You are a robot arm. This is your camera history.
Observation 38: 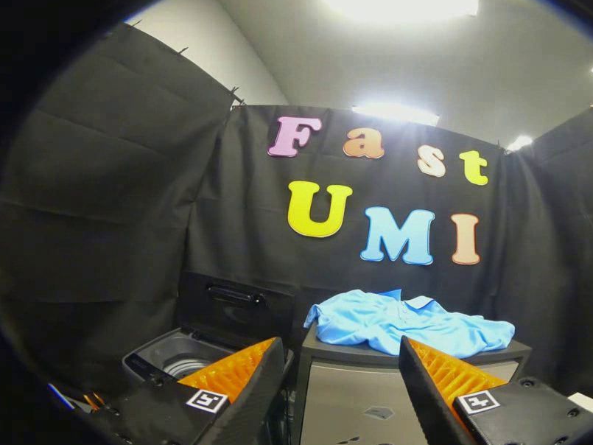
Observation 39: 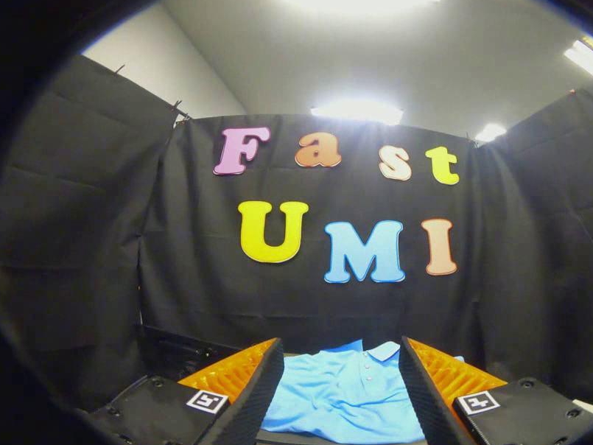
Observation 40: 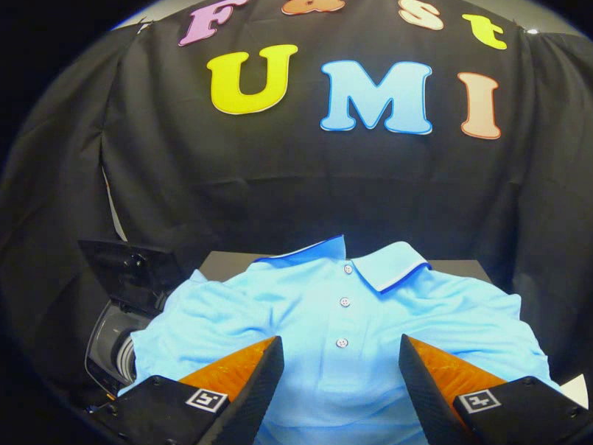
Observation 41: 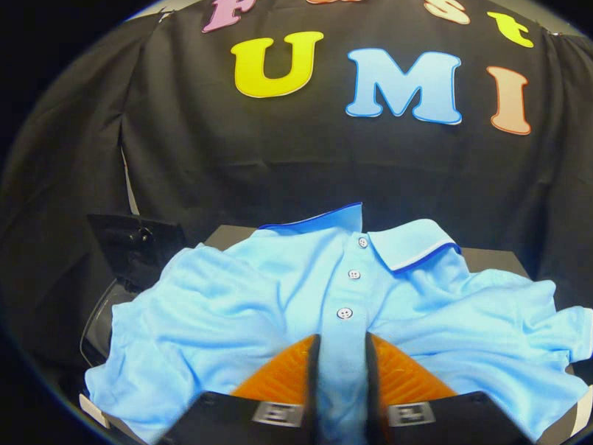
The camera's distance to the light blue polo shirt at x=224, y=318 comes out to 6 inches.
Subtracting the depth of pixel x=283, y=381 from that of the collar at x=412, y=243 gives 4 inches.
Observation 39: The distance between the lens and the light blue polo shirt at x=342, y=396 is 10 inches.
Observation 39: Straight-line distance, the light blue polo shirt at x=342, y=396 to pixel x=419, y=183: 44 inches.
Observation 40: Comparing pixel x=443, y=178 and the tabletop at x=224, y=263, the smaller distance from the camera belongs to the tabletop at x=224, y=263.
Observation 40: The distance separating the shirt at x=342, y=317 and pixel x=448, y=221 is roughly 32 inches.
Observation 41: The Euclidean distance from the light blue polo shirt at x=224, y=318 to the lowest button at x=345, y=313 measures 3 inches.
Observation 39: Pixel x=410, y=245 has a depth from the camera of 40 inches.
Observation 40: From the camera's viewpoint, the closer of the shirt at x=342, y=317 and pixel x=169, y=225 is the shirt at x=342, y=317.
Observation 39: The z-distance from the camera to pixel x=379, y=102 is 99 inches.
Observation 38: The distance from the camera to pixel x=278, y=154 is 52 inches.
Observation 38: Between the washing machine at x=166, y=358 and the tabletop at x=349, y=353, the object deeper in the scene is the washing machine.
